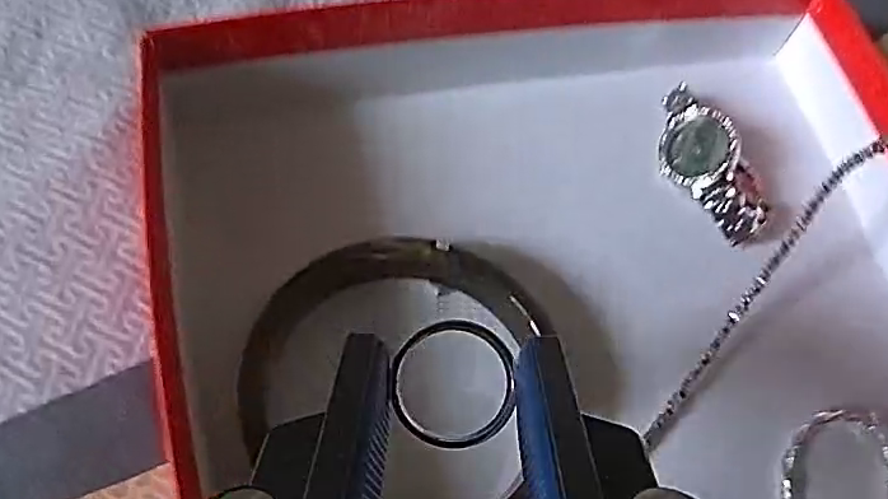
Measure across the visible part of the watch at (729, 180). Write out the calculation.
Real size ≈ 4.2 cm
Edges: (666, 115), (766, 217)
Size in pixels = √((766 − 666)² + (217 − 115)²) = 143 px
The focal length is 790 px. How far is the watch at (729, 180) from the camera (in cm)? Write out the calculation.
Depth = focal length × real size / size in pixels = 790 × 4.2 / 143 = 23.2 cm
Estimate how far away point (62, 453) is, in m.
0.151
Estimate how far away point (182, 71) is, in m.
0.185
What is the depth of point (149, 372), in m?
0.166
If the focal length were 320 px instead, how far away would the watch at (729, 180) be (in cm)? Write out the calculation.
Depth = focal length × real size / size in pixels = 320 × 4.2 / 143 = 9.4 cm
